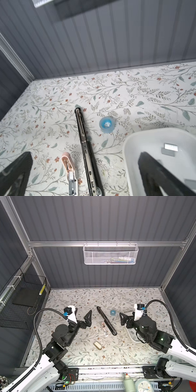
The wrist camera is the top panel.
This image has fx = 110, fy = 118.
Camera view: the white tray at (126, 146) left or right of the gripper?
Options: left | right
right
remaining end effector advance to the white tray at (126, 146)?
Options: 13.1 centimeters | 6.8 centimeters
13.1 centimeters
